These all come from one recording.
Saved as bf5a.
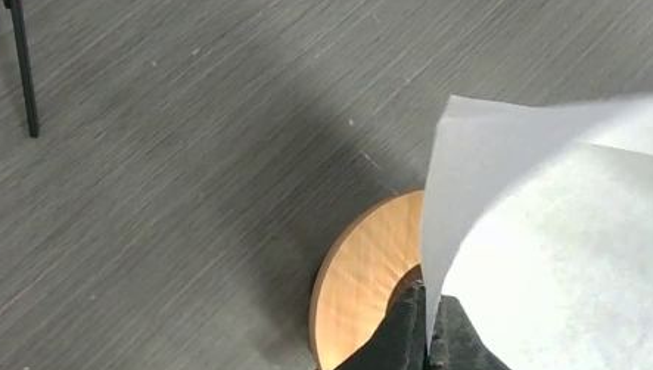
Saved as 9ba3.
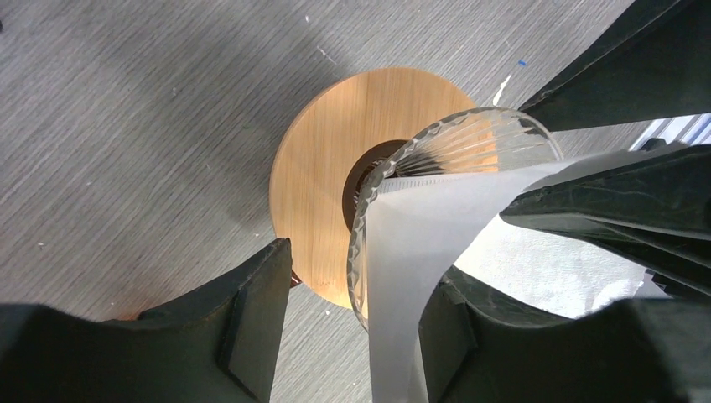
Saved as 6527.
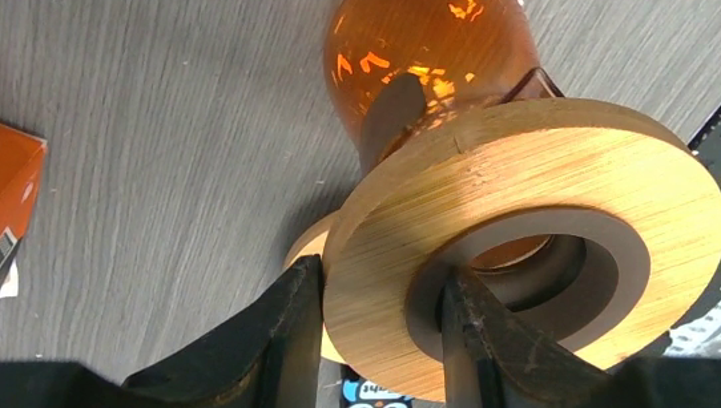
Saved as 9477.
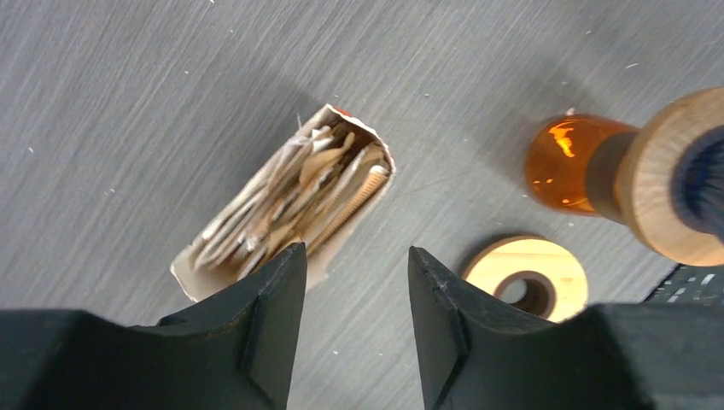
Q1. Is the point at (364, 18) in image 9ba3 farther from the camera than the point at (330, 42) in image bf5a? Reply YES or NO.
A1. NO

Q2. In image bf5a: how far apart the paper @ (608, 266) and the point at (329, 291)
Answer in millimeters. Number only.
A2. 137

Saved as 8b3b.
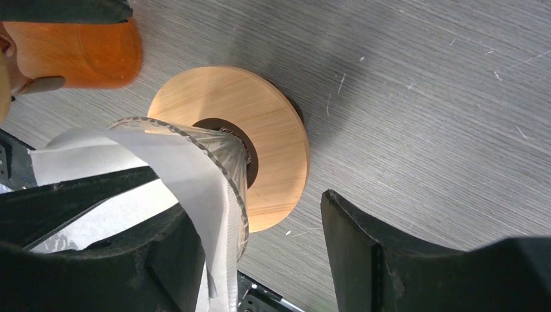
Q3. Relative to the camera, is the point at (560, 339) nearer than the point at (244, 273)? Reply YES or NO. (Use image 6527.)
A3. YES

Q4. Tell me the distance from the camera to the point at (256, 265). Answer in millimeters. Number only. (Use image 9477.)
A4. 211

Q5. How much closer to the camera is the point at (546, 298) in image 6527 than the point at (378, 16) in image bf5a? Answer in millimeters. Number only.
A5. 224

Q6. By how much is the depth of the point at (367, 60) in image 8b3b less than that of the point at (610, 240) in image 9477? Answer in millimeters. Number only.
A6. 133

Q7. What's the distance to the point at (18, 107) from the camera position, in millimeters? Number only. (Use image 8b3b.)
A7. 381

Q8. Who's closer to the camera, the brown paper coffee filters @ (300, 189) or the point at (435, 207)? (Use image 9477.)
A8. brown paper coffee filters @ (300, 189)

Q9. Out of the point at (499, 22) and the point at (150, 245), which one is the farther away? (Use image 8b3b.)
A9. point at (499, 22)

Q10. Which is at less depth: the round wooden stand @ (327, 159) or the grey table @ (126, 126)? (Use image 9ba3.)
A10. round wooden stand

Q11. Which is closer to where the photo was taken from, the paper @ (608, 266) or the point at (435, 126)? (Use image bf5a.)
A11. paper @ (608, 266)

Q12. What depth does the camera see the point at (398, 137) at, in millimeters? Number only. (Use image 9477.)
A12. 327

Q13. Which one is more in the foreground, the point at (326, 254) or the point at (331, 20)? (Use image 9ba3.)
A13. point at (326, 254)

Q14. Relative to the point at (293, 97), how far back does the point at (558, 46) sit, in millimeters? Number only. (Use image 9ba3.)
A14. 66

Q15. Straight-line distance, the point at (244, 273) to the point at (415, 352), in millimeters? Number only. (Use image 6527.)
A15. 193

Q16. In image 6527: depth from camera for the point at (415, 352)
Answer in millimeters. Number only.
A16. 153

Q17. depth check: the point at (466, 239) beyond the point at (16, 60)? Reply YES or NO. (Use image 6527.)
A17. NO

